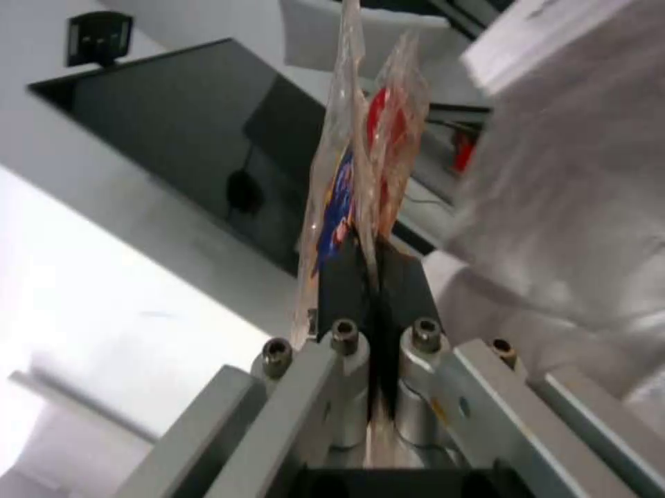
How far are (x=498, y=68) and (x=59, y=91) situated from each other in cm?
90.3

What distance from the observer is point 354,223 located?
0.452 ft

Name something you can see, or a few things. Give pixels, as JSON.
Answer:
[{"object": "tray", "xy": [360, 160]}]

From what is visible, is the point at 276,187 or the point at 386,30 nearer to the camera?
the point at 276,187

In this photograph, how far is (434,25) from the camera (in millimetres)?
1414

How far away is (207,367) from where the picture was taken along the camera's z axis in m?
0.959

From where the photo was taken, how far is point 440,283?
312mm

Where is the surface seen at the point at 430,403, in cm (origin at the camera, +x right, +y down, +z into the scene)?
(2.5, 3.0, 8.8)

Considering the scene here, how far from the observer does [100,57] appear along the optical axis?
110.1cm

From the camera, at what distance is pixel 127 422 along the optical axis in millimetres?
1115

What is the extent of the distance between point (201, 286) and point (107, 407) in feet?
1.846

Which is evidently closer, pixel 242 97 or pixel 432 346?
pixel 432 346

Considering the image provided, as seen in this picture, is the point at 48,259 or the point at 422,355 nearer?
the point at 422,355

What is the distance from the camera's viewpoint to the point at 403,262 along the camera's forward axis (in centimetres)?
12.1

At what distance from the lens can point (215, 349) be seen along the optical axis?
924 mm

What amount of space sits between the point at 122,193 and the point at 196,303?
309 mm

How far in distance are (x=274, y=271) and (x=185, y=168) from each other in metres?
0.327

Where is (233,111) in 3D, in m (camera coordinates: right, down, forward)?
(-0.328, -0.338, 1.095)
